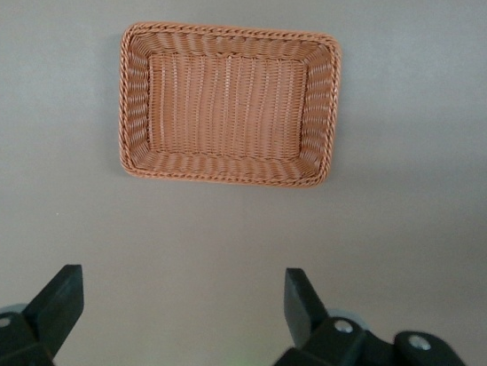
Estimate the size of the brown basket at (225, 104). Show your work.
True size ≈ 34.0 cm
Opposite edges: (119, 97), (335, 111)
Size in the image = √((335 - 119)² + (111 - 97)²) = 216 px
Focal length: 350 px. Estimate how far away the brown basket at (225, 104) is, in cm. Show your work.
Distance = focal length × true size / size in the image = 350 × 34.0 / 216 = 55.1 cm
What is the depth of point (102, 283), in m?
0.65
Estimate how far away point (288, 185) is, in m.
0.56
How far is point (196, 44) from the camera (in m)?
0.56
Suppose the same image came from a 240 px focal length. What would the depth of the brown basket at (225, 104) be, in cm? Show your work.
Distance = focal length × true size / size in the image = 240 × 34.0 / 216 = 37.8 cm
